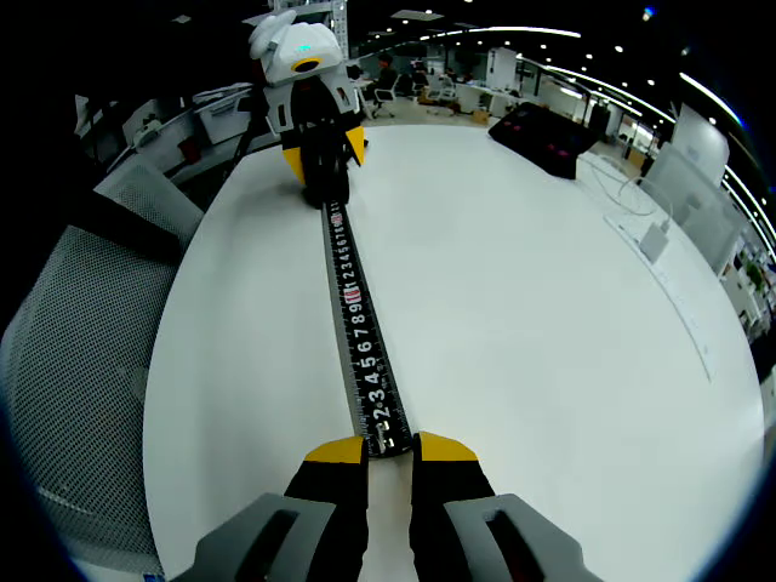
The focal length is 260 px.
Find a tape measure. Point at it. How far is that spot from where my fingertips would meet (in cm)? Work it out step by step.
Where the fingertips would meet: at (396, 427), depth ≈ 12.5 cm
Tape measure: at (370, 384), depth ≈ 13.9 cm
Ahead = object depth - fingertip depth = 13.9 - 12.5 = 1.4 cm
Right of the fingertips ≈ -1.4 cm
Down from the fingertips ≈ -2.0 cm
Distance = √(ahead² + right² + down²) = √(1.4² + (-1.4)² + (-2.0)²) = 2.8 cm
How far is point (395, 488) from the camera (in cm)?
11.0
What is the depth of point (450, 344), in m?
0.159
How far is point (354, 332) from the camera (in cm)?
16.1
